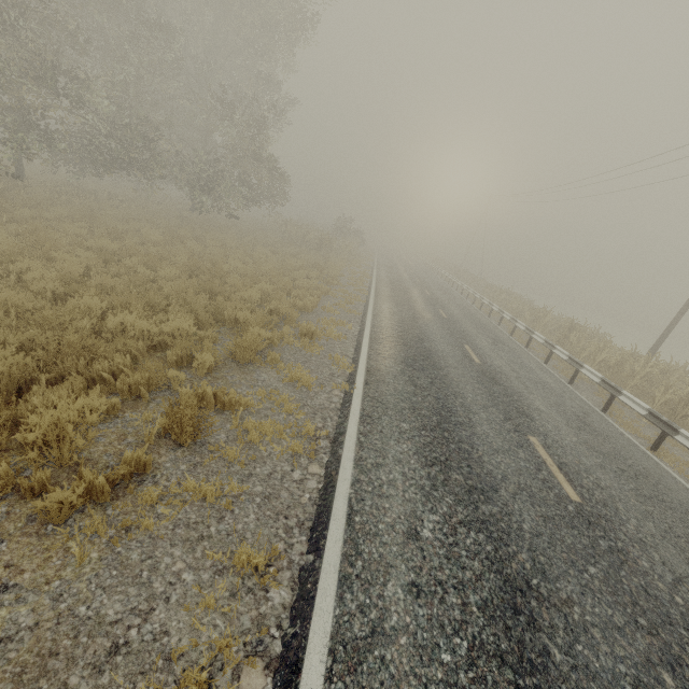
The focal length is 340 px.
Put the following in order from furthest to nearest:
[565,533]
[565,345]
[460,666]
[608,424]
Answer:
[565,345], [608,424], [565,533], [460,666]

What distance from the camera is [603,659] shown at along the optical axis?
3.14 m

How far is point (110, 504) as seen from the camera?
3.46 meters

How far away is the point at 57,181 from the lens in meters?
19.9

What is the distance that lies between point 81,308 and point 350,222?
3430cm

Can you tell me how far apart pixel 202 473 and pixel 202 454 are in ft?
1.05

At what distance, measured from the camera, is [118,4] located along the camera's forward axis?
53.8ft

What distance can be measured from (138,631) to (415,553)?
8.39ft

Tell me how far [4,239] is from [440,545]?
11.9m

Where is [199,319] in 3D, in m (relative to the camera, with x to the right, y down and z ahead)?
(-3.55, -0.62, 8.45)

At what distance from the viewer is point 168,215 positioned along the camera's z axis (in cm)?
2258

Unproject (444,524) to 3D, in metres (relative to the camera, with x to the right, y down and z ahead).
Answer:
(1.21, 2.18, 4.17)

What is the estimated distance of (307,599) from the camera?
3.06m

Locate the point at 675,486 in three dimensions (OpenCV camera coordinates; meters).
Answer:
(6.75, 2.89, 7.02)

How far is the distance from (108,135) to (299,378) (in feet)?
65.0

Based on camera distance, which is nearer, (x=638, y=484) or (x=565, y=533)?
(x=565, y=533)

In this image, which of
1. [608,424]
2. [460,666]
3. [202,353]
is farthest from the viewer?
[608,424]

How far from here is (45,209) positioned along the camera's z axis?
14.1 m

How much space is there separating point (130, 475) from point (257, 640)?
214 centimetres

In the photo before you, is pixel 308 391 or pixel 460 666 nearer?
pixel 460 666

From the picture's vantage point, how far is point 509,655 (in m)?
2.97

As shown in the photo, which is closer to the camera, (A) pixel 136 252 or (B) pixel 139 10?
(A) pixel 136 252

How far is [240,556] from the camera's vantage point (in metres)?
3.27
